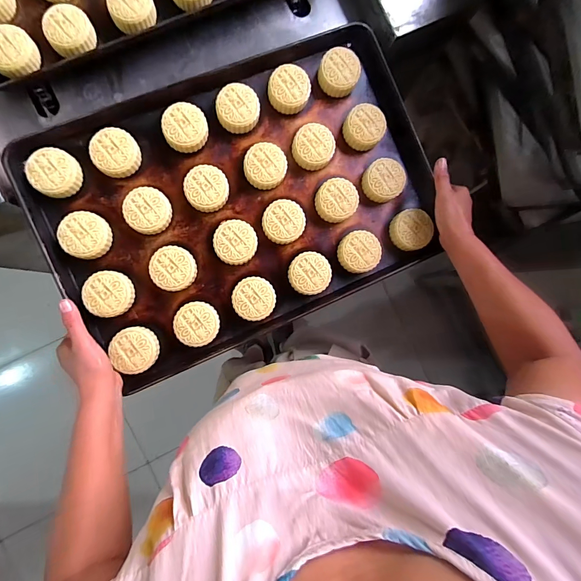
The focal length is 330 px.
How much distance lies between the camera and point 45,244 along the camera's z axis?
1.527 feet

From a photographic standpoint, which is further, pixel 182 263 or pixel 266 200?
pixel 266 200

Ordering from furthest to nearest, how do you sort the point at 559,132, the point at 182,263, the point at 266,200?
the point at 559,132, the point at 266,200, the point at 182,263

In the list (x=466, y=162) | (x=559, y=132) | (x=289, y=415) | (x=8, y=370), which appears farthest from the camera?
(x=8, y=370)

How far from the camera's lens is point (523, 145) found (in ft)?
2.440

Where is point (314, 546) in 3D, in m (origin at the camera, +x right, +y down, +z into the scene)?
(0.015, 0.161, 0.211)

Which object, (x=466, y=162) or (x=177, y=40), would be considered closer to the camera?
(x=177, y=40)

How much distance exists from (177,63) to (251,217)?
28.7 centimetres

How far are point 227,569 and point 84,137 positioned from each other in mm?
553

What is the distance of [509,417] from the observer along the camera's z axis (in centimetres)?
25.0

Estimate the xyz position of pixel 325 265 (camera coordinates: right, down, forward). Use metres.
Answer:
(0.054, -0.040, 0.518)

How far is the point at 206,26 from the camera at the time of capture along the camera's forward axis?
532mm

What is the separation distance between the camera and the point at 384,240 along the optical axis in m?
0.567

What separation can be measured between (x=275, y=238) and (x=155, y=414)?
1221mm

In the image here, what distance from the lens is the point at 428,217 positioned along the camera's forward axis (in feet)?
1.770

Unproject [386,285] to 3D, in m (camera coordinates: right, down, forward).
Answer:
(0.435, -0.024, 1.513)

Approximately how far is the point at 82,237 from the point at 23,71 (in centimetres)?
26.5

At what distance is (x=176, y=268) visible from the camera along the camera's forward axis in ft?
1.589

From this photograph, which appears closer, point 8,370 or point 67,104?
point 67,104

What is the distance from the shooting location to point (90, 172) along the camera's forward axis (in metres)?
0.496

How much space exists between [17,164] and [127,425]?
3.913 ft

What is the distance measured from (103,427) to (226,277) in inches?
10.26

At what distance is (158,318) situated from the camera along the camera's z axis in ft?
1.674
